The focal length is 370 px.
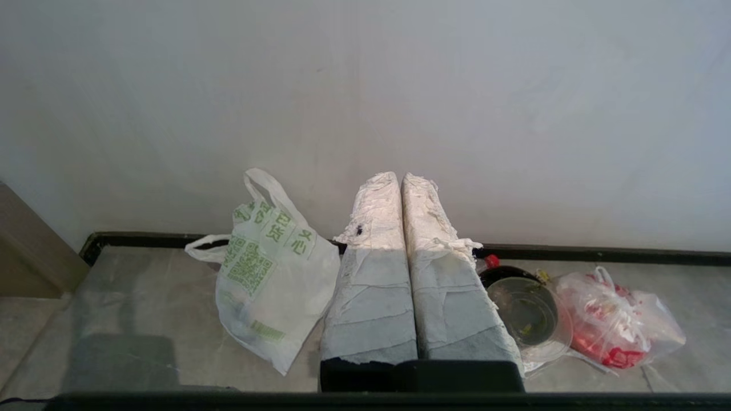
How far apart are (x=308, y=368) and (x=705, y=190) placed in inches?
33.58

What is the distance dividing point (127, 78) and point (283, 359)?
0.541 meters

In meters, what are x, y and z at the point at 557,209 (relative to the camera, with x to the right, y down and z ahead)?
(0.403, 0.003, 0.776)

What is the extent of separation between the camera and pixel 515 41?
1.693 feet

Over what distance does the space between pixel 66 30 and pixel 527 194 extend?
81.6 cm

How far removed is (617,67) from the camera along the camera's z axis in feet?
1.768

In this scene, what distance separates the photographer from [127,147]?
0.686 metres

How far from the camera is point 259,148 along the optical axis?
67.6 cm

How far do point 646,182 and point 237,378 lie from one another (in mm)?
874

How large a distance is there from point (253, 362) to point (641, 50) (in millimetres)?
833

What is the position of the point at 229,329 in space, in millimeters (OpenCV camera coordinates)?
(-255, 227, 691)

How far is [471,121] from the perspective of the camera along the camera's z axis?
2.029ft

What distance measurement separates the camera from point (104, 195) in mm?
790

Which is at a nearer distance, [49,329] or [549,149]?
[549,149]

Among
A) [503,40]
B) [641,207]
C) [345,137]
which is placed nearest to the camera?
[503,40]

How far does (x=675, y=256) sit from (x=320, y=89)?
915 millimetres

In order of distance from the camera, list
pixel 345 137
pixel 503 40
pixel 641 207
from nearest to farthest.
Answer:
pixel 503 40
pixel 345 137
pixel 641 207

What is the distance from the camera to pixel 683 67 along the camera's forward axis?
536 millimetres

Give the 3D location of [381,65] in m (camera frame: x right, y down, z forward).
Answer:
(0.023, -0.211, 0.550)

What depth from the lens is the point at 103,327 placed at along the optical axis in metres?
0.768

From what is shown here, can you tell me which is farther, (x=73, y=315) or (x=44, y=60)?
(x=73, y=315)

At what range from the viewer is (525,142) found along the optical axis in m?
0.646
